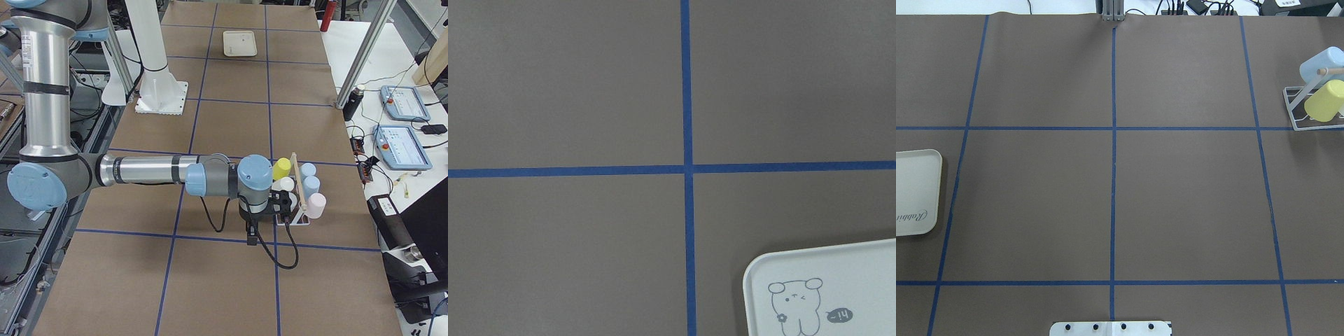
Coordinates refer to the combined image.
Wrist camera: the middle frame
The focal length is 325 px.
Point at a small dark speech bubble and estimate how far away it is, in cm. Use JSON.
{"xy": [838, 316], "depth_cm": 35.7}
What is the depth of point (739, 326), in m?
0.36
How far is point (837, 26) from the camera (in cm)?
37.5
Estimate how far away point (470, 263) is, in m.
0.37
